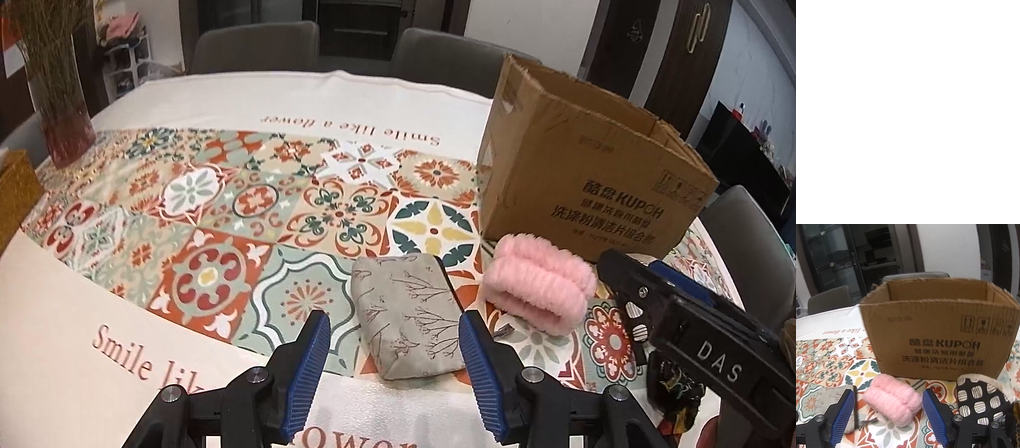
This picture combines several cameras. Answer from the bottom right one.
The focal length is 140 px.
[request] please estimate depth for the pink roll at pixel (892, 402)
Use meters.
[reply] 0.16m
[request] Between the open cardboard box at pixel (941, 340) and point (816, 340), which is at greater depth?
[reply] point (816, 340)
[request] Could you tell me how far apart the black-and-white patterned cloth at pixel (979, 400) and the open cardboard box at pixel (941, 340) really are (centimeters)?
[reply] 10cm
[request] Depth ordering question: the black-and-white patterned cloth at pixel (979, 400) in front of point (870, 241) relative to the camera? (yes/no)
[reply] yes
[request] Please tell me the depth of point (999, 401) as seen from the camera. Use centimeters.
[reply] 14cm
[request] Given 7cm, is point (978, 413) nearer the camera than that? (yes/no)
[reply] no
